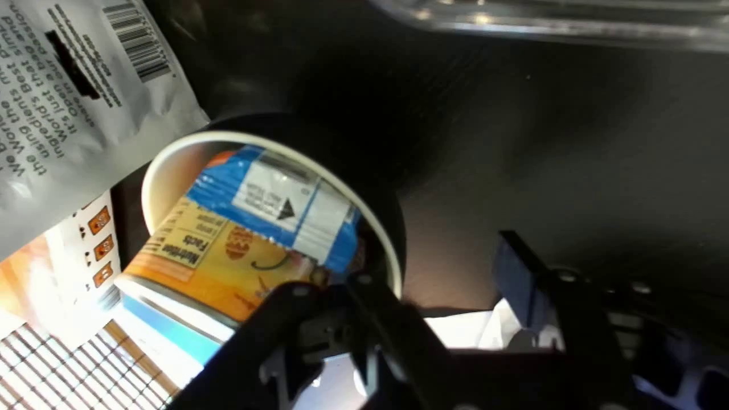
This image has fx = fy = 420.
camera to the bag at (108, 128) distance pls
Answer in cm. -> 18.0
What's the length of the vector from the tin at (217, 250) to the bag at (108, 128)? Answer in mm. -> 89
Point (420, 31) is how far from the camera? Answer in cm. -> 16.7
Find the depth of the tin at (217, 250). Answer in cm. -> 13.8
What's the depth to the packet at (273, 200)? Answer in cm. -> 14.1
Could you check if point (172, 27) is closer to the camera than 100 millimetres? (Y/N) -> N
